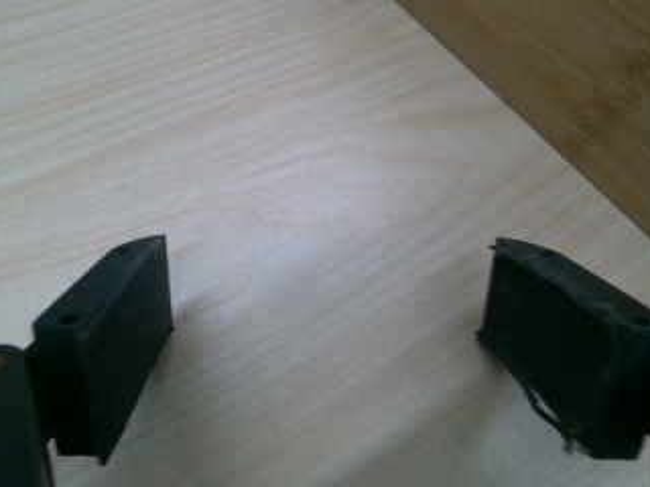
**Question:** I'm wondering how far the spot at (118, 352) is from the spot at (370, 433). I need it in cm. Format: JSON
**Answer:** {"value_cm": 5.4}

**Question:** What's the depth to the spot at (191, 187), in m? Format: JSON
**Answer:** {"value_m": 0.120}

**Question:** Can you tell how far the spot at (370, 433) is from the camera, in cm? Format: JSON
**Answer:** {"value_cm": 9.3}

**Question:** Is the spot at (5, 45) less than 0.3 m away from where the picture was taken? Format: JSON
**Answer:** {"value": true}

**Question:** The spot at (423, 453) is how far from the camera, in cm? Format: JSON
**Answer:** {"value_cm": 9.2}

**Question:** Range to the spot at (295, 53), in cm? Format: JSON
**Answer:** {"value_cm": 14.9}

